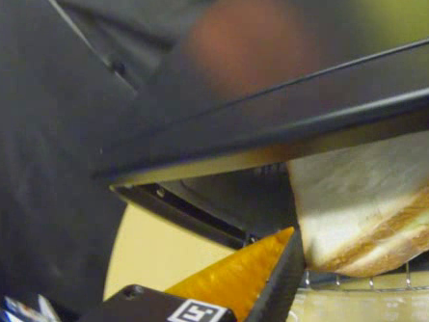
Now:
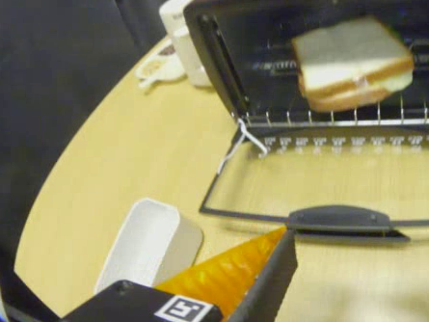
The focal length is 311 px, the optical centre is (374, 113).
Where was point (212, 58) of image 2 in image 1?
[183, 206]
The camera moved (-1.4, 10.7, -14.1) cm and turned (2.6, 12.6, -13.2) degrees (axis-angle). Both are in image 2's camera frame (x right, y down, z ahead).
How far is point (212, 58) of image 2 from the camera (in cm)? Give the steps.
Same point in image 1: (183, 206)
Lens distortion: too large to triangulate
Estimated depth: about 27.5 cm
